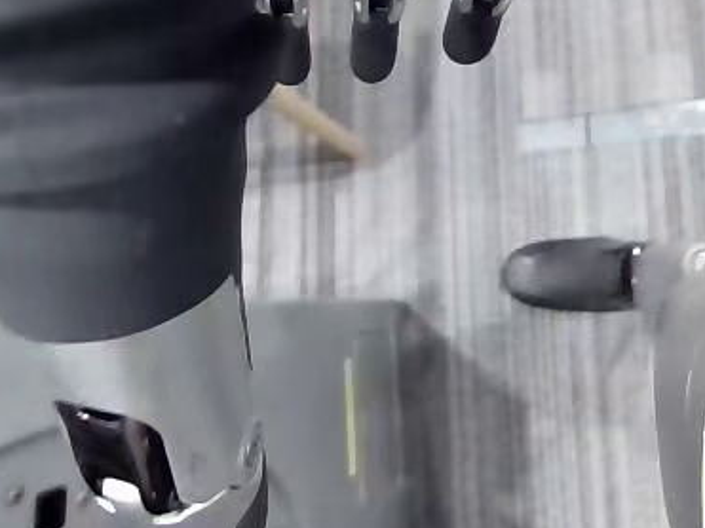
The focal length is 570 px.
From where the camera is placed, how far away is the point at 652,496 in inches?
20.91

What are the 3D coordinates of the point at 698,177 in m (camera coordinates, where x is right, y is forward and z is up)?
(0.309, 0.531, 0.079)

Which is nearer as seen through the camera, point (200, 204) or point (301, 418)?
point (200, 204)

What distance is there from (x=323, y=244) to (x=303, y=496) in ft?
1.02

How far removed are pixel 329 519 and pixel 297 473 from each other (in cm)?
5.8

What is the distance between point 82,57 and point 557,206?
56.8 cm

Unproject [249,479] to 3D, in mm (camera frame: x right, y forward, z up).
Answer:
(-14, 79, -29)

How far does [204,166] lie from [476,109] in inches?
22.97

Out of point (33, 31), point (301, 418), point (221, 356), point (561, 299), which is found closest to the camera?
point (33, 31)

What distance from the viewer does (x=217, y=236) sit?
6.2 centimetres

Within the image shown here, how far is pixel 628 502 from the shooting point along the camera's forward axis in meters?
0.54

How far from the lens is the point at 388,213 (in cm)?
62.6

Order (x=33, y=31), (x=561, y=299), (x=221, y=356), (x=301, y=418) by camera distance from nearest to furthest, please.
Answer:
(x=33, y=31) → (x=221, y=356) → (x=301, y=418) → (x=561, y=299)

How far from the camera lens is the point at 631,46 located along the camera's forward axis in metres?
0.56

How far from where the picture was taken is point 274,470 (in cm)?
36.6

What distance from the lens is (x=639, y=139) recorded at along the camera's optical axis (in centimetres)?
54.7

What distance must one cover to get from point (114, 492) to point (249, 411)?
1.9 cm

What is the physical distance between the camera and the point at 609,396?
0.55 metres

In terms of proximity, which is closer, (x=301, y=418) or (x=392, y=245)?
(x=301, y=418)

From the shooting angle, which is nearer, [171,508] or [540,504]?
[171,508]

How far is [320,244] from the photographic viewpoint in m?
0.65

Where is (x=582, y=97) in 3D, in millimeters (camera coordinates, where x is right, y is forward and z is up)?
(225, 566, 164)

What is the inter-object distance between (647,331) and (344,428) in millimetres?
285
